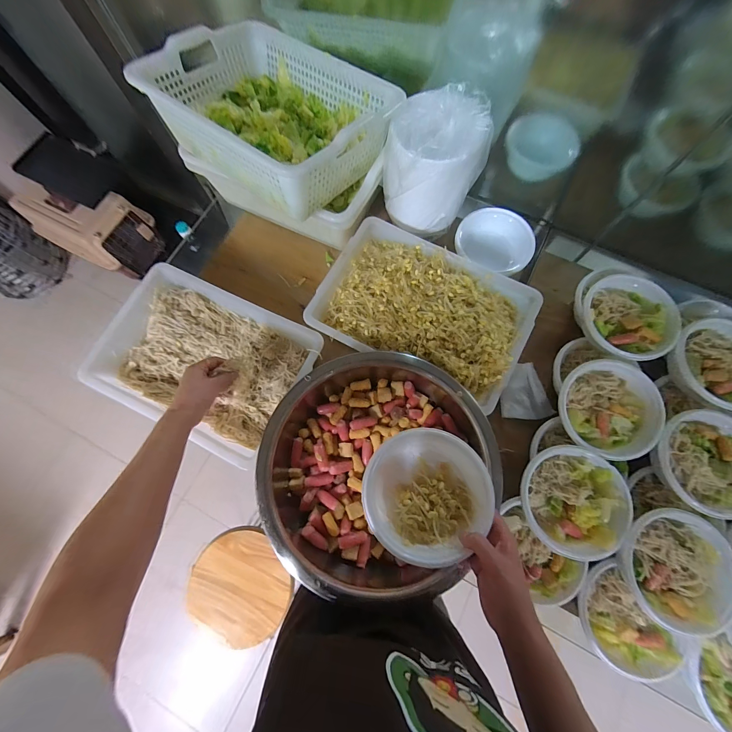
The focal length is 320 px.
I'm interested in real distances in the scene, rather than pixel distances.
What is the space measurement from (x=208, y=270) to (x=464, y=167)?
633 millimetres

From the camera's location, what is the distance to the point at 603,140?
84.0 centimetres

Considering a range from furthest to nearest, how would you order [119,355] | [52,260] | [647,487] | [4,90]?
[52,260]
[4,90]
[119,355]
[647,487]

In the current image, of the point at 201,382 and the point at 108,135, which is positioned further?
the point at 108,135

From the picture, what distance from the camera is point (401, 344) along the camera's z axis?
0.602m

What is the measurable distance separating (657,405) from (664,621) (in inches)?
12.69

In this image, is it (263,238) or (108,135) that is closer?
(263,238)

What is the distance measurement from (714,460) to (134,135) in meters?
2.148

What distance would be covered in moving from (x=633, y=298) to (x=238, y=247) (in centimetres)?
86.2

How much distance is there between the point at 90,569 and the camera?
11.29 inches

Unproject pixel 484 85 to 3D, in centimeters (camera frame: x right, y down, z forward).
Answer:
(22.6, -53.4, 60.5)

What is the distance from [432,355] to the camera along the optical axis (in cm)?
59.6

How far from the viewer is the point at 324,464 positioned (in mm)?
561

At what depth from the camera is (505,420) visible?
655 mm

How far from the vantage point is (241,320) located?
677mm

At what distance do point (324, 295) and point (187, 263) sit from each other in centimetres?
127.7

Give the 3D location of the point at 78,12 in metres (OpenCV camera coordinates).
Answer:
(-0.795, -0.976, 0.877)

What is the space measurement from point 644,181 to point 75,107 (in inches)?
75.03

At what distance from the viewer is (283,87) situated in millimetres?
698

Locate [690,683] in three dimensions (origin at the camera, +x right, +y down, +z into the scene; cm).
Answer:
(50.7, 49.6, 49.6)

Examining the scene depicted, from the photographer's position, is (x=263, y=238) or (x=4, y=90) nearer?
(x=263, y=238)

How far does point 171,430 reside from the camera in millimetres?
419

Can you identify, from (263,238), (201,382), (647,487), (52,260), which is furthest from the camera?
(52,260)
